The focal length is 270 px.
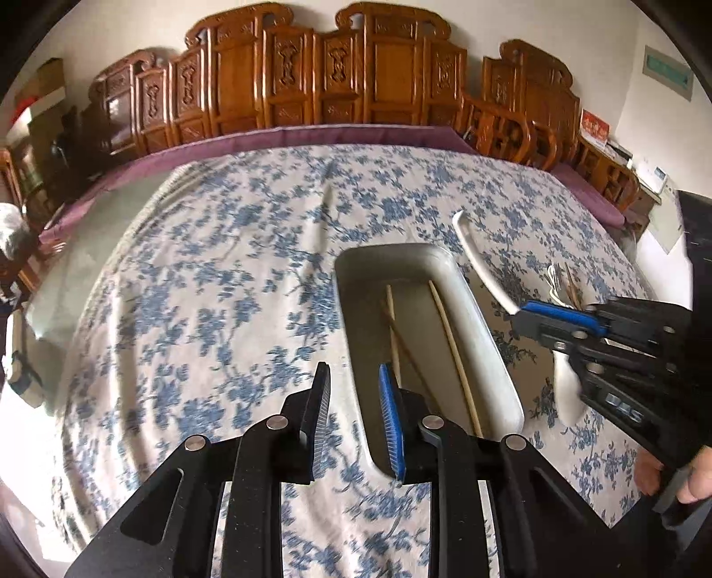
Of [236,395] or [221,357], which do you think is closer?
[236,395]

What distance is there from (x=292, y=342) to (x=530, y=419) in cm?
25.1

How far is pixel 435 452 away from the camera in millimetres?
71

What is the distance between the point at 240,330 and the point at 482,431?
0.25m

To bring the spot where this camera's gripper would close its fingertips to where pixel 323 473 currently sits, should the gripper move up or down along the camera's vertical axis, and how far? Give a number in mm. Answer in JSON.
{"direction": "down", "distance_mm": 102}

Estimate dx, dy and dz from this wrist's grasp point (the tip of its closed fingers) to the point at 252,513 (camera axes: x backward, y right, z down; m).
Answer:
(0.086, -0.023, 0.012)

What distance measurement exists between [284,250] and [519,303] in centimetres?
30.6

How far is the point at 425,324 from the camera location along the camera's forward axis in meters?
0.27

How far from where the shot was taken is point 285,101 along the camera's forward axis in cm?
93.6

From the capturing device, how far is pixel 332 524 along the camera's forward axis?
16.0 centimetres

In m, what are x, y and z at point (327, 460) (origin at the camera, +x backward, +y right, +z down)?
(-0.194, -0.023, 0.127)

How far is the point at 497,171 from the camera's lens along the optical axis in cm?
55.0

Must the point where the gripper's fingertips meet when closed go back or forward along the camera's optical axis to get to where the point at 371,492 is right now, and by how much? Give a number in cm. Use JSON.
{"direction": "forward", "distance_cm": 4.8}

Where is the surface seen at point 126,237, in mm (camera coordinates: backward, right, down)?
(-358, -417, -119)

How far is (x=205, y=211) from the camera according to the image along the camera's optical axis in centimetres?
39.4

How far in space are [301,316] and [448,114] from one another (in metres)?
1.27

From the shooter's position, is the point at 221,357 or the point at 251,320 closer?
the point at 221,357

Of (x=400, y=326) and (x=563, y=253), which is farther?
(x=563, y=253)

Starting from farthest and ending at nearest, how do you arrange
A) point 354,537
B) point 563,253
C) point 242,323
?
1. point 563,253
2. point 242,323
3. point 354,537

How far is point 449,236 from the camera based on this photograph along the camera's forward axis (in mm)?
371

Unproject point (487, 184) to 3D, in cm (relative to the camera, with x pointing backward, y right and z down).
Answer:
(-49.4, 28.1, -25.0)

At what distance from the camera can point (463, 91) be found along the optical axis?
92.9 centimetres

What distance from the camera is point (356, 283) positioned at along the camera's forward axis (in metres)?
0.28

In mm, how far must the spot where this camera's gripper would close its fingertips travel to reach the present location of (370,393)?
108

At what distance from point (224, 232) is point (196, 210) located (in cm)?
10.9

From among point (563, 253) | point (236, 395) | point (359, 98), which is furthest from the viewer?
point (359, 98)

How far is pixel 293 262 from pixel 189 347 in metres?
0.16
